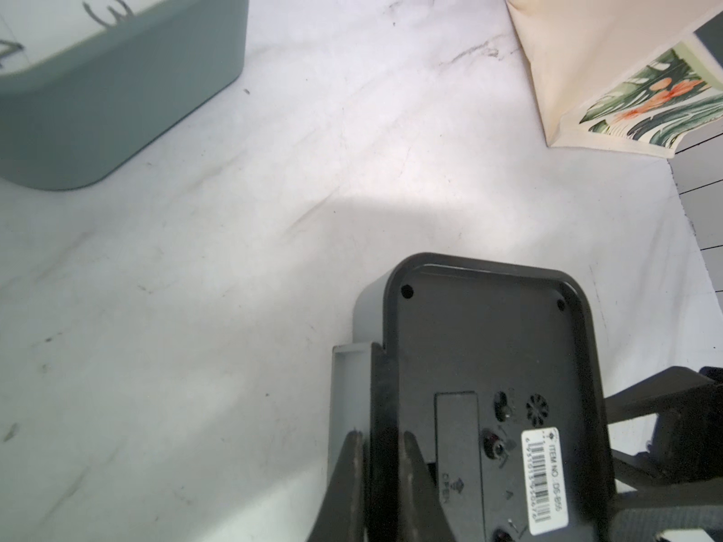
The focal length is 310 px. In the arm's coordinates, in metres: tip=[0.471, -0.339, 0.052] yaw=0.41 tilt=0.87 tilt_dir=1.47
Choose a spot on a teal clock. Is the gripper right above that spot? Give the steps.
Teal clock: at (67, 94)
Going straight down, the gripper lands at: (342, 429)
Gap right in the picture ≈ -0.086 m
Gap up in the picture ≈ 0.083 m
Picture right, in the arm's axes = (cos(yaw), sin(yaw)) = (cos(0.41), sin(0.41)) = (0.917, 0.399)
Picture up, in the arm's axes = (-sin(yaw), cos(yaw)) = (-0.399, 0.917)
Move = gap right × picture right + gap up × picture up = -0.086 × (0.917, 0.399) + 0.083 × (-0.399, 0.917) = (-0.112, 0.042) m
Goal = tip + move = (0.471, -0.339) + (-0.112, 0.042) = (0.359, -0.297) m
Distance to move = √((-0.112)² + 0.042²) = 0.120 m
Lined up (within 0.02 m)? 0.120 ≥ 0.02, so no
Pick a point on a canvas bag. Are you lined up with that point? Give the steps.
Canvas bag: at (631, 71)
Going straight down, the gripper lands at: (342, 429)
Gap right in the picture ≈ 0.180 m
Gap up in the picture ≈ 0.199 m
Picture right, in the arm's axes = (cos(yaw), sin(yaw)) = (cos(0.41), sin(0.41)) = (0.917, 0.399)
Picture up, in the arm's axes = (-sin(yaw), cos(yaw)) = (-0.399, 0.917)
Move = gap right × picture right + gap up × picture up = 0.180 × (0.917, 0.399) + 0.199 × (-0.399, 0.917) = (0.086, 0.254) m
Goal = tip + move = (0.471, -0.339) + (0.086, 0.254) = (0.557, -0.085) m
Distance to move = √(0.086² + 0.254²) = 0.268 m
Lined up (within 0.02 m)? 0.268 ≥ 0.02, so no
